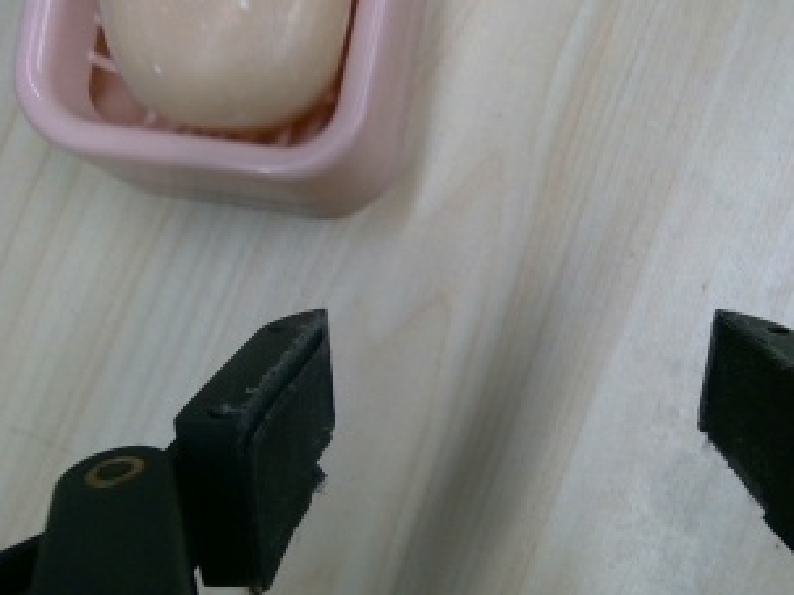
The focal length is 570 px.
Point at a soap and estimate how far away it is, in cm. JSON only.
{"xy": [229, 48], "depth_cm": 11.8}
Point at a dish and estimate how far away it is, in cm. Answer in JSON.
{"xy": [307, 176], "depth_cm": 12.7}
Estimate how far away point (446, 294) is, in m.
0.157
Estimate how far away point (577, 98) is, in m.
0.158
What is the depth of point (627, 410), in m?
0.154
